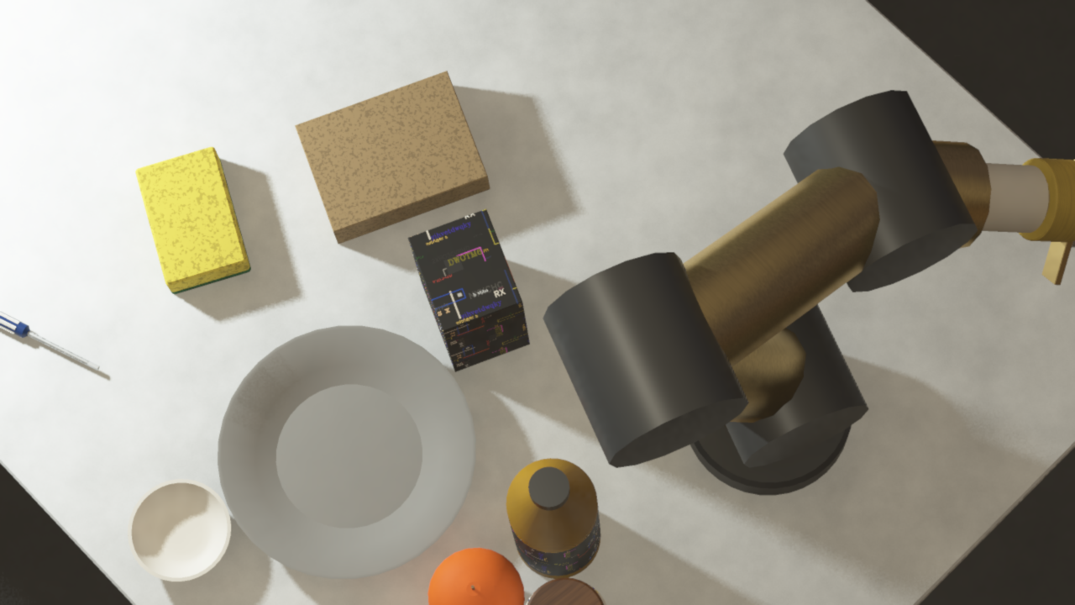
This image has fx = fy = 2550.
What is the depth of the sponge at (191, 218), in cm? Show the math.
Physical span ≈ 11.1 cm
Opposite edges: (174, 157), (210, 283)
Span in the image = √((210 − 174)² + (283 − 157)²) = 131 px
Distance = focal length × physical span / span in the image = 2550 × 11.1 / 131 = 216.1 cm
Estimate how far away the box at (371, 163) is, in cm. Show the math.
Physical span ≈ 13.4 cm
Opposite edges: (316, 184), (469, 129)
Span in the image = √((469 − 316)² + (184 − 129)²) = 163 px
Distance = focal length × physical span / span in the image = 2550 × 13.4 / 163 = 209.6 cm
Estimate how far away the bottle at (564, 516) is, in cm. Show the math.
Physical span ≈ 6.7 cm
Opposite edges: (510, 523), (598, 512)
Span in the image = √((598 − 510)² + (523 − 512)²) = 89 px
Distance = focal length × physical span / span in the image = 2550 × 6.7 / 89 = 192.0 cm
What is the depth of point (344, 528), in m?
2.057
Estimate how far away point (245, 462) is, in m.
2.065
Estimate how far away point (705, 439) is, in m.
2.033
